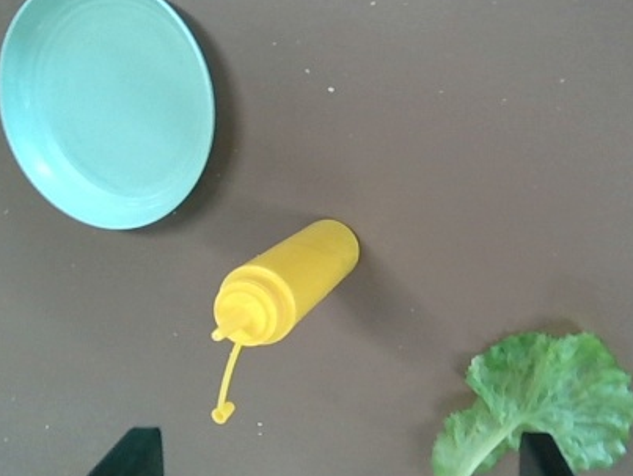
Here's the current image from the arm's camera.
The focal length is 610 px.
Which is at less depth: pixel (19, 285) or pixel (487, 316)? It looks like pixel (487, 316) is nearer.
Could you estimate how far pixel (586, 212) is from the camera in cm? Pixel (586, 212) sits about 39.9 centimeters away.
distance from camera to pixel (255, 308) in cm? 33.4 centimeters or so.
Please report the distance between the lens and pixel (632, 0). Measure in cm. Around 35.8 centimeters.
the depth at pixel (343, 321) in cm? 48.9 centimeters from the camera.
